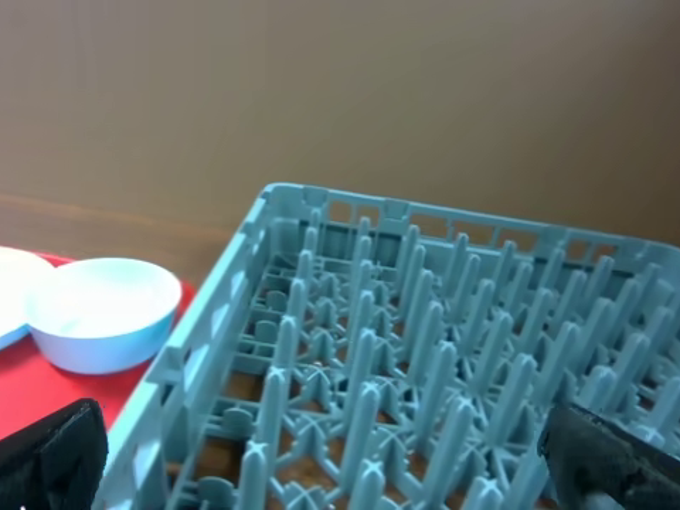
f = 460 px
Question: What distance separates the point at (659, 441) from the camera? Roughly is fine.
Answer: ~342 millimetres

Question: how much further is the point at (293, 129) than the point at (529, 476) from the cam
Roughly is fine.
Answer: ~319 millimetres

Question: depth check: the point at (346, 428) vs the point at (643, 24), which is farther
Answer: the point at (643, 24)

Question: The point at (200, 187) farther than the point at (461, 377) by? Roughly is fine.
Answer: ~210 millimetres

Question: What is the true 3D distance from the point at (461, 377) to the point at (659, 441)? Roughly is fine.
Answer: ~147 millimetres

